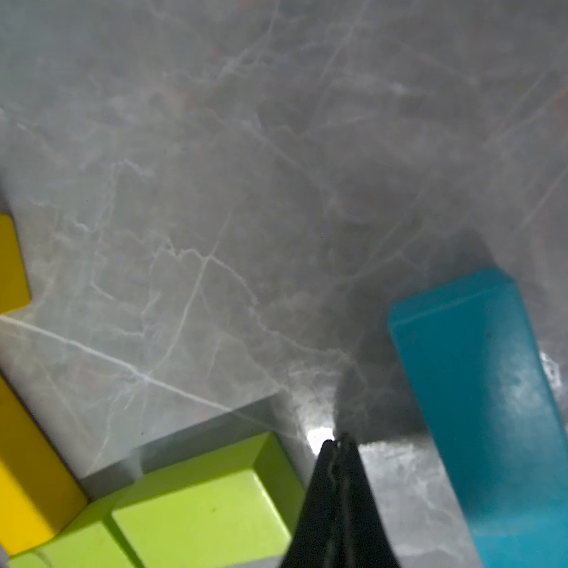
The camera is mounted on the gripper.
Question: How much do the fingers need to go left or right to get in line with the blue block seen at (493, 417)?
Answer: 0.04 m right.

